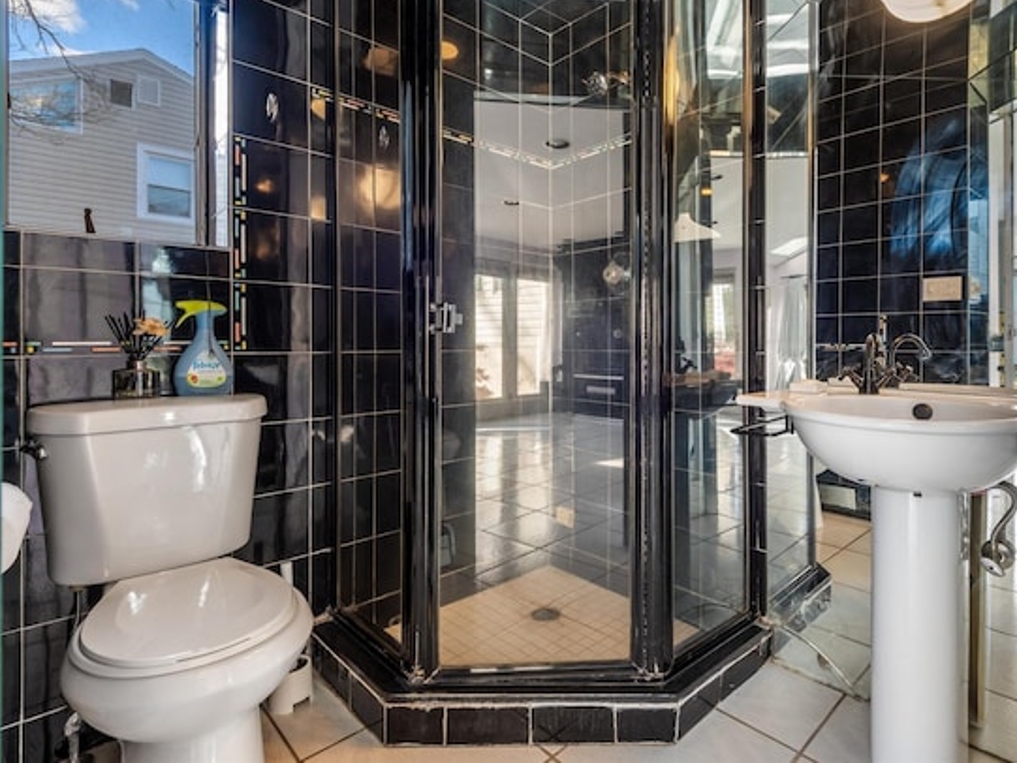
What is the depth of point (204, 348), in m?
1.512
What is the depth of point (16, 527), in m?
0.857
